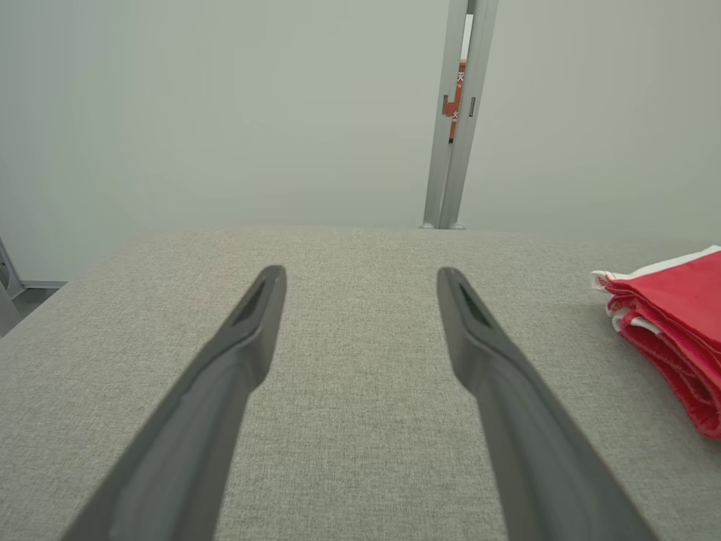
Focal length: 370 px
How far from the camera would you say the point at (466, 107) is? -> It's 0.683 metres away.
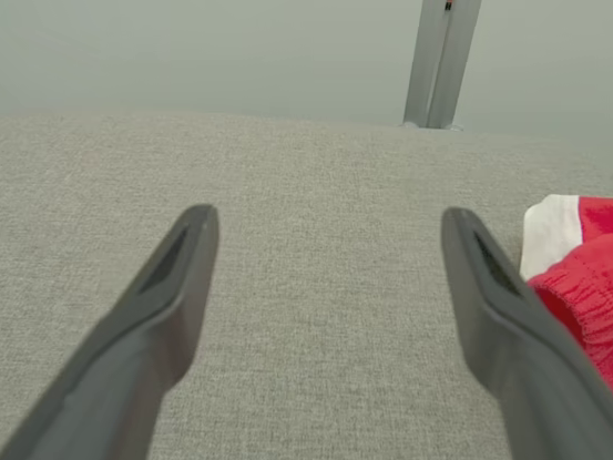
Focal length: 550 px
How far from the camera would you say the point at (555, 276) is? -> It's 0.209 metres away.
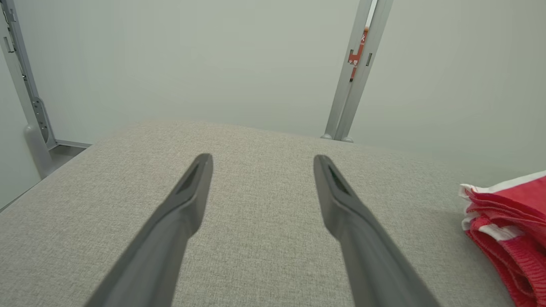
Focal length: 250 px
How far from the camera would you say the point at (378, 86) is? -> It's 0.715 metres away.
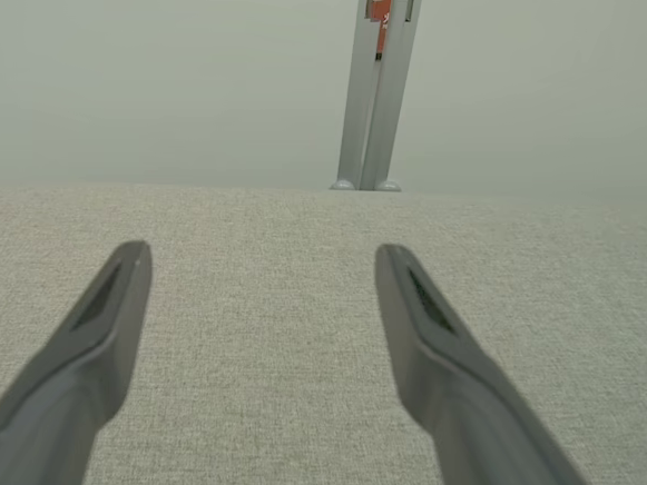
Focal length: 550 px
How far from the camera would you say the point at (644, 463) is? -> It's 0.254 metres away.
